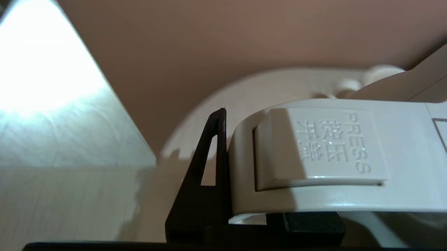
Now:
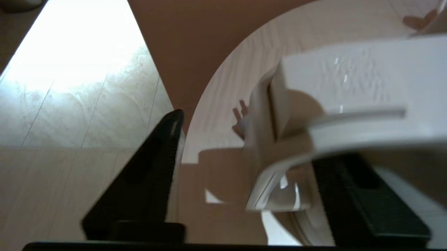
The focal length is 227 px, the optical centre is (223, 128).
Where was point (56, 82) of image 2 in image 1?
[23, 99]
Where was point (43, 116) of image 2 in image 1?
[10, 135]
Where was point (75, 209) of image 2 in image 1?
[47, 229]
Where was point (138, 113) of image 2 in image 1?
[110, 131]
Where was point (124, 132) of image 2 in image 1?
[96, 150]
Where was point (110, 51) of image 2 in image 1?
[81, 67]
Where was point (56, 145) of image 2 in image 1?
[25, 165]
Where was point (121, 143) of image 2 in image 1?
[93, 161]
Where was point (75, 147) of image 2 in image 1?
[46, 167]
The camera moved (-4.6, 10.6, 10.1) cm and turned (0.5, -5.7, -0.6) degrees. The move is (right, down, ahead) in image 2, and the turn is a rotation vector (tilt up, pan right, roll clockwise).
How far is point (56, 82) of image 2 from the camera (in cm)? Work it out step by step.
Same point in image 1: (23, 99)
Lens distortion: small
Corrected for the turn = (23, 99) rotated by (-0.5, 5.7, 0.6) degrees = (60, 101)
Parallax in y = 101 - 82 = 19 px
Pixels from centre = 101 - 128 = -27 px
Depth = (focal length * move down - pixels from centre * move ahead) / parallax = (227 * 10.6 - (-27) * 10.1) / 19 = (2406.2 - (-272.7)) / 19 = 2678.9 / 19 = 141.0 cm
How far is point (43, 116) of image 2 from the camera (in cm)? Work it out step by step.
Same point in image 1: (10, 135)
Lens distortion: small
Corrected for the turn = (10, 135) rotated by (-0.5, 5.7, 0.6) degrees = (49, 134)
Parallax in y = 134 - 116 = 18 px
Pixels from centre = 134 - 128 = 6 px
Depth = (focal length * move down - pixels from centre * move ahead) / parallax = (227 * 10.6 - 6 * 10.1) / 18 = (2406.2 - 60.6) / 18 = 2345.6 / 18 = 130.3 cm
